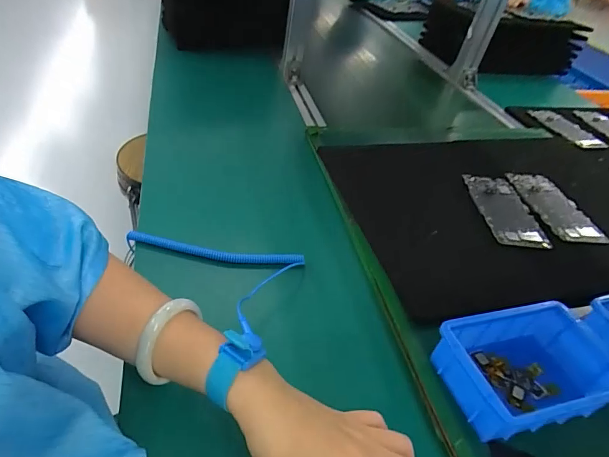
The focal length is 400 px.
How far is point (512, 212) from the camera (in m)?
0.577
